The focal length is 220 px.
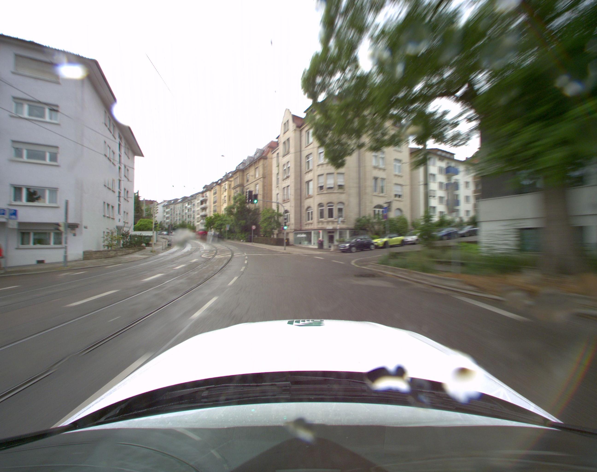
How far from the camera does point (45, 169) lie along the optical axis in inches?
591

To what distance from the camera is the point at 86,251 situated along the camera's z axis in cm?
1654

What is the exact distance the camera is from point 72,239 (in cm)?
1612

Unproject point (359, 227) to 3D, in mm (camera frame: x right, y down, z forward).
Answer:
(6898, -808, 27023)

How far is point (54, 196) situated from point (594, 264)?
2865 centimetres

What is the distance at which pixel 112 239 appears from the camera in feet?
77.1

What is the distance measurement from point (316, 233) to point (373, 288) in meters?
22.3

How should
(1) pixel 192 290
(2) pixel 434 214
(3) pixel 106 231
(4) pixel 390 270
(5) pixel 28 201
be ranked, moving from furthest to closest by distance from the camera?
(2) pixel 434 214 → (3) pixel 106 231 → (5) pixel 28 201 → (4) pixel 390 270 → (1) pixel 192 290

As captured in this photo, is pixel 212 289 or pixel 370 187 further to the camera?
pixel 370 187

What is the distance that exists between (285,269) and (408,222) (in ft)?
96.3

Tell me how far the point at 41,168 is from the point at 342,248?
73.6 ft

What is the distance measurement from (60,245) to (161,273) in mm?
12232

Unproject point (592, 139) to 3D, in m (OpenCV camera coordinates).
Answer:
(4.83, -1.57, 3.72)

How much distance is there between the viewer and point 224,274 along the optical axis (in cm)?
950

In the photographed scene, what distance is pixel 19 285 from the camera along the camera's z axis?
8.58 m

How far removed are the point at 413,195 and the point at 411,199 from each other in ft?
1.98

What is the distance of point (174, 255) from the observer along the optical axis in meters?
19.8

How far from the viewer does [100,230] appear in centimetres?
1997

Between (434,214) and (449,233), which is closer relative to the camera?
(449,233)

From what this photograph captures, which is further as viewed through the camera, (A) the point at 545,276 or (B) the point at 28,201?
(B) the point at 28,201

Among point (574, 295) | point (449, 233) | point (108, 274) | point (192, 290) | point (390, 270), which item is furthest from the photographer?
point (449, 233)

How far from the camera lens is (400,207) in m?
33.5

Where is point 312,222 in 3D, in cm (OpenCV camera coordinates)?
(131, -159, 3060)
